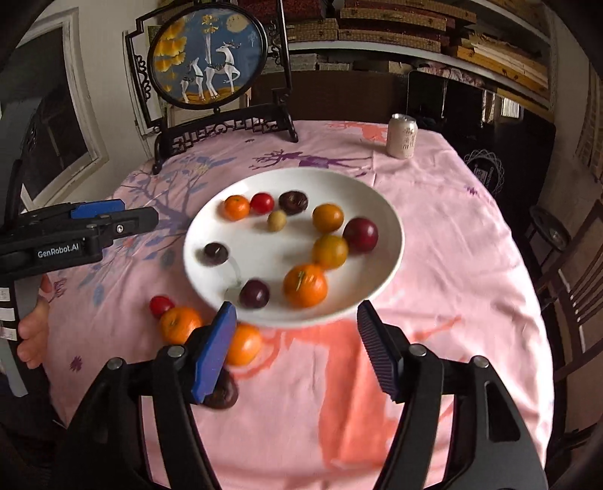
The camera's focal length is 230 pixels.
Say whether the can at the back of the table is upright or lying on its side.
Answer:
The can is standing upright.
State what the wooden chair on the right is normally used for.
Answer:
It is normally used for sitting on.
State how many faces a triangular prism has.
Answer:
A triangular prism has five faces.
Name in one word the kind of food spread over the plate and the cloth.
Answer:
Fruit
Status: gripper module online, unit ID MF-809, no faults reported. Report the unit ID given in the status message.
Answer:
Unit ID MF-809
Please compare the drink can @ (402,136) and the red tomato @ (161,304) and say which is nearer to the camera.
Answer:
red tomato
